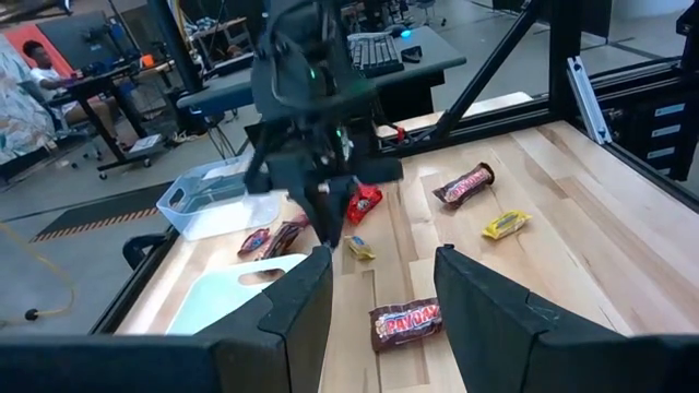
Query: Left/right offset of the brown bar located at x=406, y=320 with respect to the end effector, in centimeters?
Result: 4.1 centimetres right
Query: To line the tool tip up with the brown bar located at x=406, y=320, do you move up or down in the image?
Result: down
Query: Looking down the gripper's axis, how far ahead of the tips is the brown bar located at x=406, y=320, in centimeters?
Result: about 18.1 centimetres
